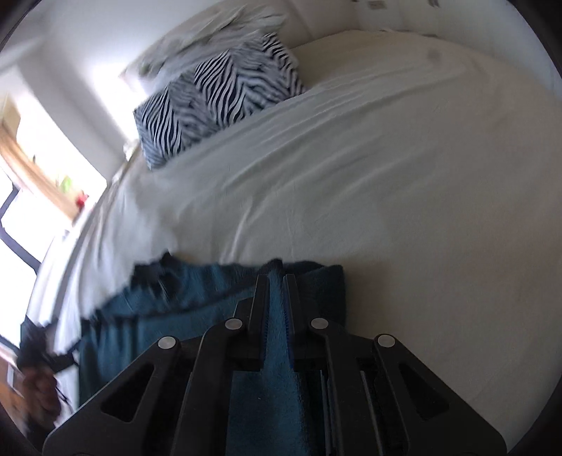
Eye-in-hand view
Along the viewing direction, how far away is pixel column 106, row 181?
152.6 cm
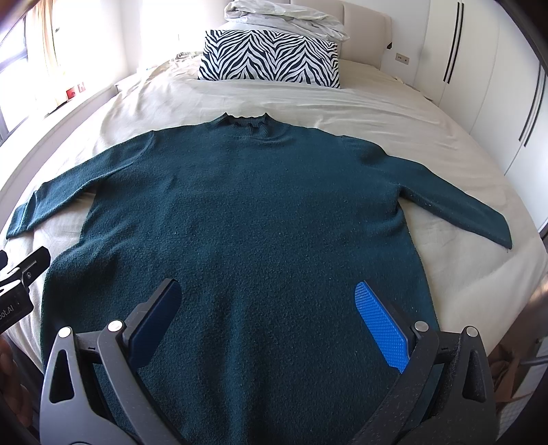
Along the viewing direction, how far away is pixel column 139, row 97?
68.2 cm
